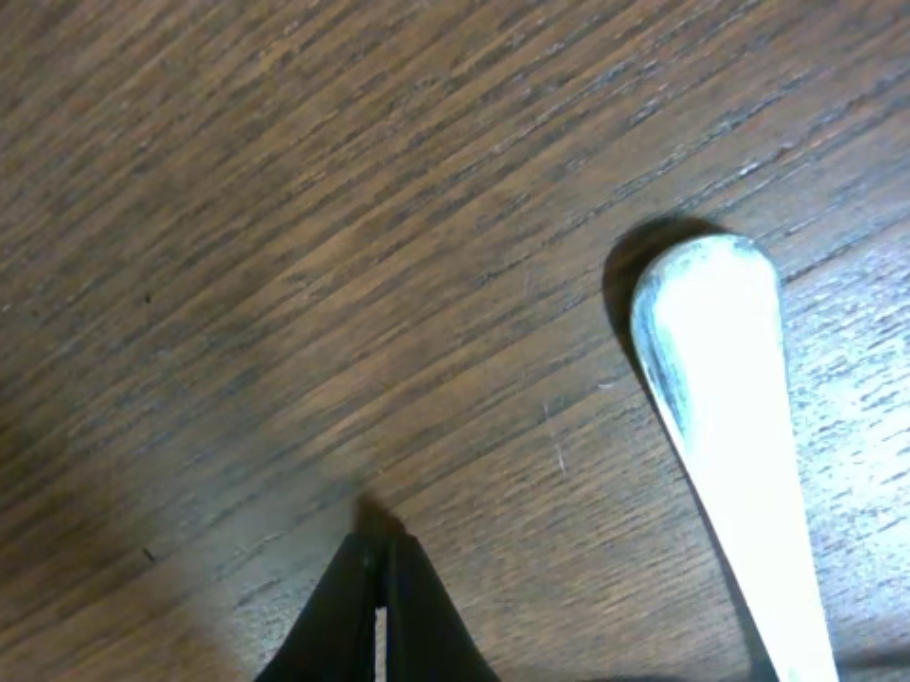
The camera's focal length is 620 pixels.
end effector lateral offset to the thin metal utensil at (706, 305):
right 1.7 in
